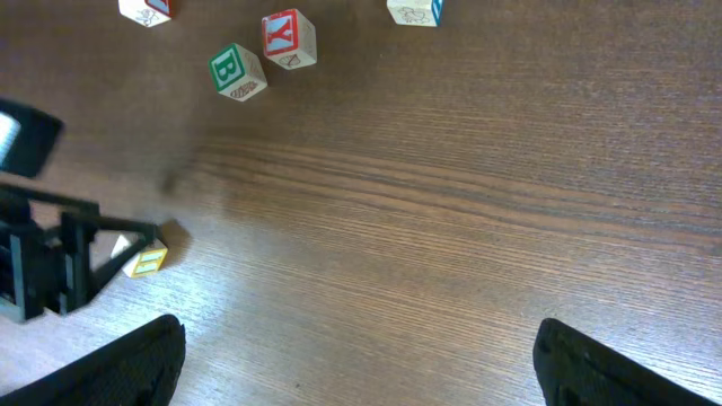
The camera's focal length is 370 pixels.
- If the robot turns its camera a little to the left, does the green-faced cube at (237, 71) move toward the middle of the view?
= yes
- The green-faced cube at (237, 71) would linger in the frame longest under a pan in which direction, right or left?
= left
